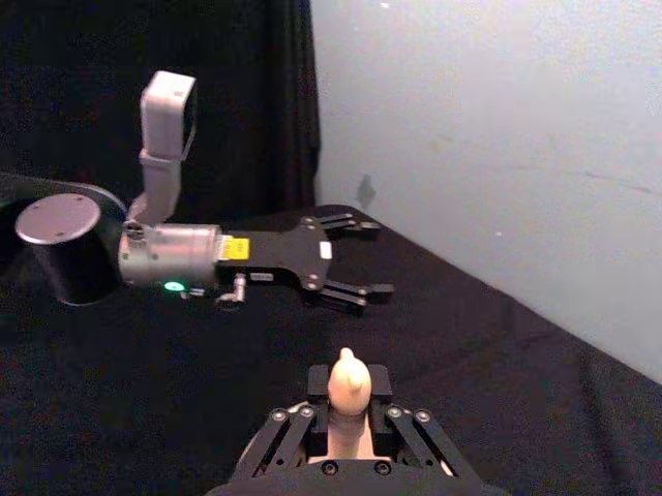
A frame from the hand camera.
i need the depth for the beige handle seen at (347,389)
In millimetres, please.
140mm
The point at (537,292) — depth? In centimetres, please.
50.3cm
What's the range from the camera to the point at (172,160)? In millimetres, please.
263mm
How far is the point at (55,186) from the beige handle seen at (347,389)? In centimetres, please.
34.1cm
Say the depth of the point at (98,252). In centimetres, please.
32.3cm
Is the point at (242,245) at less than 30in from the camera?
yes
